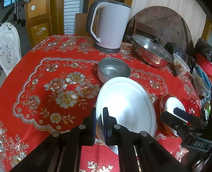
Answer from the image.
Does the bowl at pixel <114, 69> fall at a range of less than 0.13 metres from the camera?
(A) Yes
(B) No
B
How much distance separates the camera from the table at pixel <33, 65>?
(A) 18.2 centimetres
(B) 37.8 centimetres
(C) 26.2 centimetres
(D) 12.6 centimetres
C
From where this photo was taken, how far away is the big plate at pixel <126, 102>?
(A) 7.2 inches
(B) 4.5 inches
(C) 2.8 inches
A
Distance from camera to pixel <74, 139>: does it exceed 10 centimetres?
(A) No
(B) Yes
A
